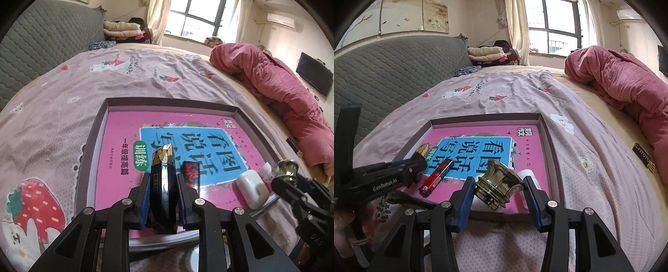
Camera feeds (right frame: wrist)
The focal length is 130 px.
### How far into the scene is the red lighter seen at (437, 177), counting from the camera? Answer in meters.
approximately 0.186 m

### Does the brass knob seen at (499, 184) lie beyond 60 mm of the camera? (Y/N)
Y

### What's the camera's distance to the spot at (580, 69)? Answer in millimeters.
approximately 573 mm

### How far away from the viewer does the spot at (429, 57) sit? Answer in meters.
approximately 0.795 m

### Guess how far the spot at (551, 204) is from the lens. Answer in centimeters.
approximately 7.2 cm

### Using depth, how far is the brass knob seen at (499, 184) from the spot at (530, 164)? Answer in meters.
approximately 0.112 m

